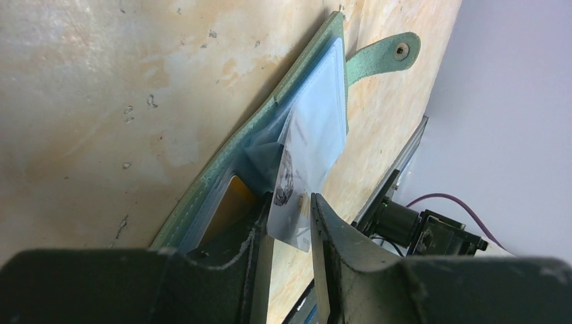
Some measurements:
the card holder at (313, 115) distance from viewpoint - 146 mm
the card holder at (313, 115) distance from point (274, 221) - 56 mm
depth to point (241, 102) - 113 mm
